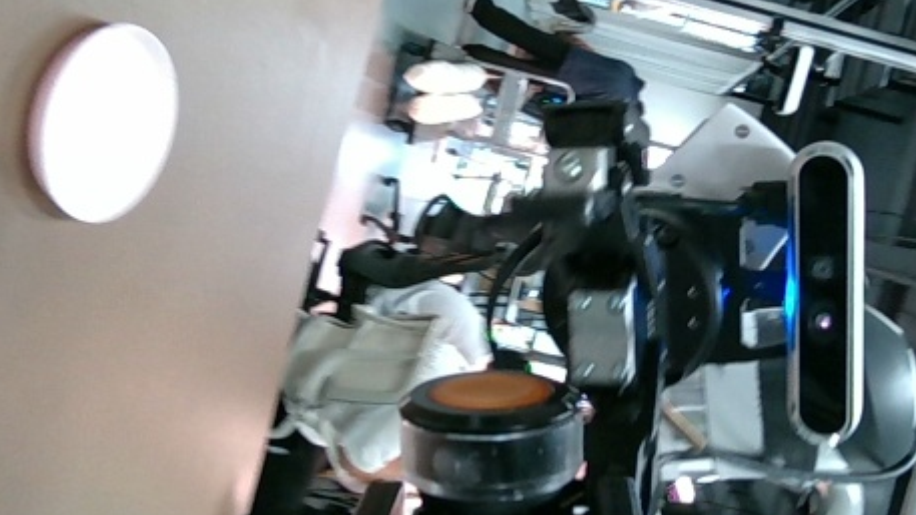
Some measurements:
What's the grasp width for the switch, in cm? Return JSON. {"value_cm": 4}
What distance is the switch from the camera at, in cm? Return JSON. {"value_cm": 15}
